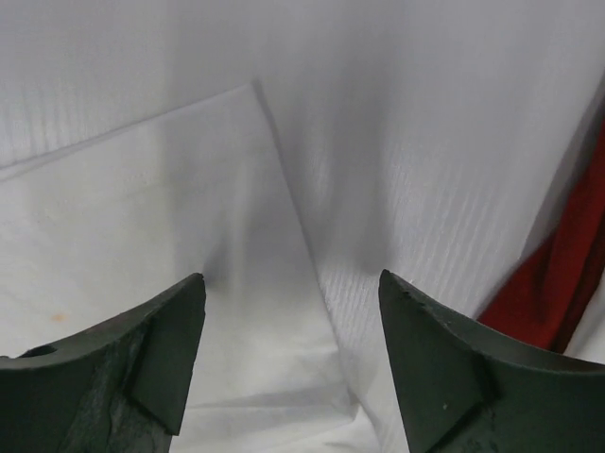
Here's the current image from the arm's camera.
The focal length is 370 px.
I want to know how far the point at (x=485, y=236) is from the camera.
Around 15.2 cm
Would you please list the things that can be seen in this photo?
There are two dark gripper fingers, a piece of pale fabric, a pale surface beneath it, and some dark red material.
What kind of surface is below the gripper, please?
A pale, softly creased surface
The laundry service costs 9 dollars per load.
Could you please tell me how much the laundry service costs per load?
The laundry service costs 9 dollars per load.
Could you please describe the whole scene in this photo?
Two dark gripper fingers reach in from the bottom of the view, above pale, whitish fabric. A piece of the pale fabric with a clear corner lies on a similarly pale, softly creased surface. Some dark red material is visible at the right side.
